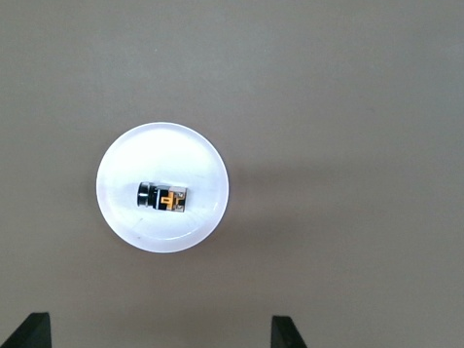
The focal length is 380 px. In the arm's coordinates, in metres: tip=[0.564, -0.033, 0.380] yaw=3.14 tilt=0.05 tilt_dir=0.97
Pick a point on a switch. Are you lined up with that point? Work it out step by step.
Switch: at (162, 199)
Going straight down, the gripper lands at: (186, 187)
Gap right in the picture: about -0.031 m
Gap up in the picture: about -0.011 m
Picture right, in the arm's axes = (cos(yaw), sin(yaw)) = (cos(3.14), sin(3.14)) = (-1.000, 0.002)
Picture up, in the arm's axes = (-sin(yaw), cos(yaw)) = (-0.002, -1.000)
Move = gap right * picture right + gap up * picture up = -0.031 * (-1.000, 0.002) + (-0.011) * (-0.002, -1.000) = (0.031, 0.011) m
Target = tip + move = (0.564, -0.033) + (0.031, 0.011) = (0.595, -0.022) m
Distance to move = sqrt(0.031^2 + 0.011^2) = 0.033 m
Lined up (within 0.02 m)? 0.033 >= 0.02, so no
